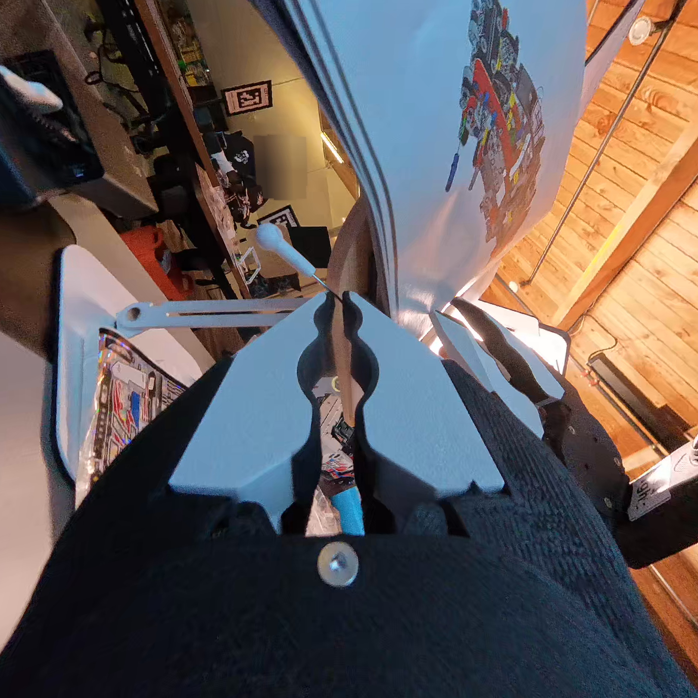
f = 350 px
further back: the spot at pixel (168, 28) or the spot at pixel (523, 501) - the spot at pixel (168, 28)
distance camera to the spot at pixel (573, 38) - 18 cm
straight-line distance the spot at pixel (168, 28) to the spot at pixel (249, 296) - 309 cm
